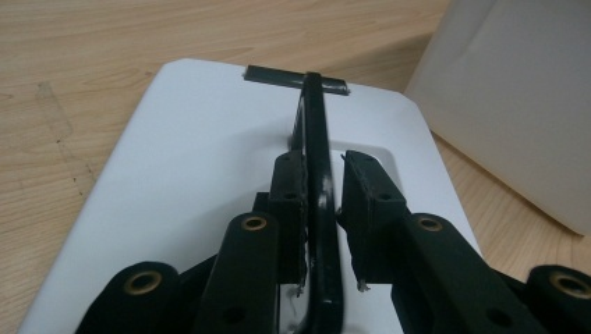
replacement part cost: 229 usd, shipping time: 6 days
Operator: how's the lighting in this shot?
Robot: it's a bit dim, with soft shadows and some shiny highlights.
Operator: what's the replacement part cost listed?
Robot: it's listed at 229 usd.
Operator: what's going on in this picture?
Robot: a black gripper has its jaws on either side of a dark, shiny bar with a crosspiece at its far end, over a flat white object on a wood-grain surface.
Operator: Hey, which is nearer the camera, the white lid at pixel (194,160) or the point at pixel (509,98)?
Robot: the white lid
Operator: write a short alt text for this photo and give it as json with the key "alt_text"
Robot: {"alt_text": "black gripper jaws on either side of a dark bar above a flat white object on a wood-grain surface"}
